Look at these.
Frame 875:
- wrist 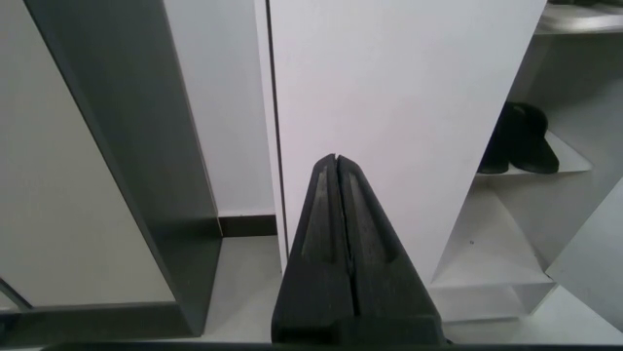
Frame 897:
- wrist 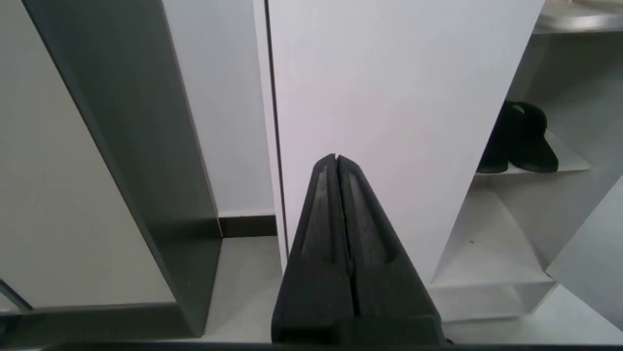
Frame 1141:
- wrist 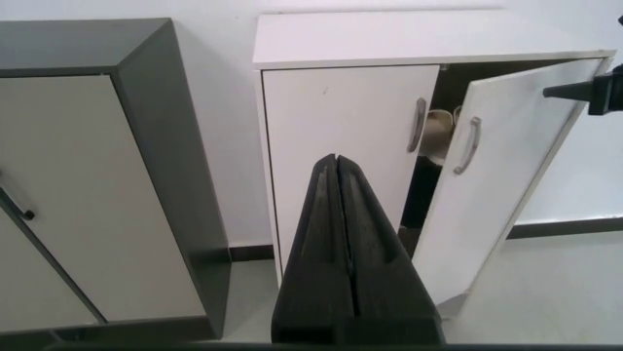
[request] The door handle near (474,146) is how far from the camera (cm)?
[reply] About 47.1 centimetres
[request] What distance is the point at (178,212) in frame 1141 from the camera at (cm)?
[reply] About 60.8 centimetres
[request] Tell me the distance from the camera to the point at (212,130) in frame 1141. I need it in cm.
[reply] About 78.3 centimetres
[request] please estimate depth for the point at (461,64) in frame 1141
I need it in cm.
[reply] About 47.4 centimetres
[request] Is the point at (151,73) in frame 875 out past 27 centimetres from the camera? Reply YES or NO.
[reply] YES
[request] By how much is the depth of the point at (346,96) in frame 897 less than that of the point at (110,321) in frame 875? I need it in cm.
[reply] 31.9 centimetres
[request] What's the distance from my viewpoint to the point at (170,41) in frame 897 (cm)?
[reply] About 53.1 centimetres
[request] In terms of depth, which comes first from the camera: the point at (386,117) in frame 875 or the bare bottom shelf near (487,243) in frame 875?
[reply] The point at (386,117) in frame 875
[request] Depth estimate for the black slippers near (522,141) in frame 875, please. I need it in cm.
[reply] About 52.1 centimetres
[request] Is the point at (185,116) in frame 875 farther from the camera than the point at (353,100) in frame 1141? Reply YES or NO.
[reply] YES
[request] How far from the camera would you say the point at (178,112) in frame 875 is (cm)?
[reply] About 55.6 centimetres
